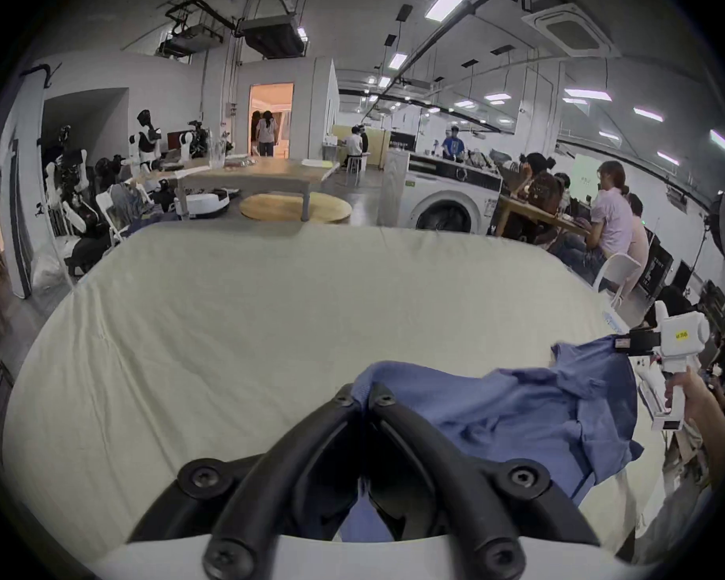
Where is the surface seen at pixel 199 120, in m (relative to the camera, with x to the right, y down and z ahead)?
(-3.695, -3.832, 3.220)

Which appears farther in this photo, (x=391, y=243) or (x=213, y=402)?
(x=391, y=243)

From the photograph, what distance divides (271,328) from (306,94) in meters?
5.991

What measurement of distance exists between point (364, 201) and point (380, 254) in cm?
308.0

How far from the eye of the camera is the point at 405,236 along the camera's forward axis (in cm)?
77.6

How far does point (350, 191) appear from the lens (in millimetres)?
3849

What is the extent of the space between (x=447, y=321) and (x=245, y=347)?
0.362m

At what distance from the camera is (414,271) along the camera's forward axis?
567 mm

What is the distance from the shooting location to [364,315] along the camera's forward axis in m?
0.407

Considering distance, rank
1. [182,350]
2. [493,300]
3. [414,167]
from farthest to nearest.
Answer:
[414,167] > [493,300] > [182,350]

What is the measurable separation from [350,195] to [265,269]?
348.4cm

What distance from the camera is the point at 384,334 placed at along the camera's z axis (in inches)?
14.71

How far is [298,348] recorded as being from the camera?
323mm

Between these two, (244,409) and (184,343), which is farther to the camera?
(184,343)

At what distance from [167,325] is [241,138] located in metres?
6.057

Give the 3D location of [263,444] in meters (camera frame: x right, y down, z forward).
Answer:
(-0.111, 0.176, 0.201)

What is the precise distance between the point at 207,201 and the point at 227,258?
2150 mm

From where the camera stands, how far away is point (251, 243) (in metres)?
0.579

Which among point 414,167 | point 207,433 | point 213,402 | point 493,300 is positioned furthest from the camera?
point 414,167

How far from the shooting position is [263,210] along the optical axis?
1246mm

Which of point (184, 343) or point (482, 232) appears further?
point (482, 232)

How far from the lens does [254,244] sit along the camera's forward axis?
0.583 metres

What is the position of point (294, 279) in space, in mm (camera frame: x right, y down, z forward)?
(-145, -22, 467)
